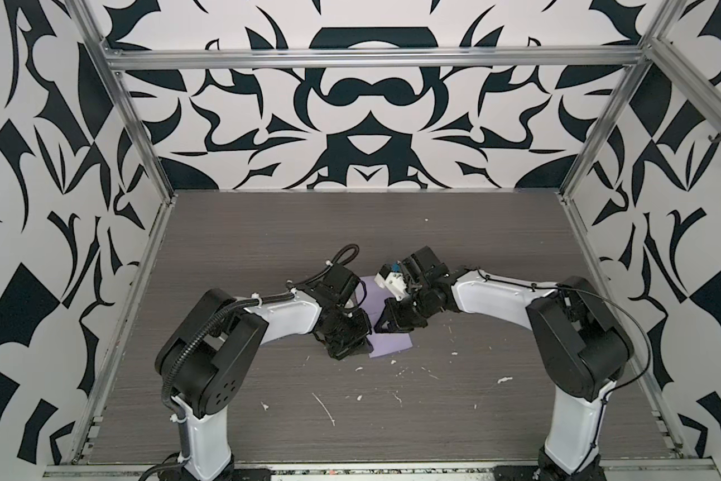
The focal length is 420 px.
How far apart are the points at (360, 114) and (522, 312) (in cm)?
69.7
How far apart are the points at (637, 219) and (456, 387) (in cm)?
58.3
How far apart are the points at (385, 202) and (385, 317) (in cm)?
46.6
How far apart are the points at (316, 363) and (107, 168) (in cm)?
67.1
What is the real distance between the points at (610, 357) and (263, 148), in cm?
94.3
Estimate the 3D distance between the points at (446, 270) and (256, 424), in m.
0.481
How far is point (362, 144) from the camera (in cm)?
117.1
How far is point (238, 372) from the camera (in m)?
0.522
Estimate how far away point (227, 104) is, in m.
1.068
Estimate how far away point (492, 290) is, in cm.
63.4
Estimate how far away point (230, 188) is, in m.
1.282
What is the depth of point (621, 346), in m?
0.529
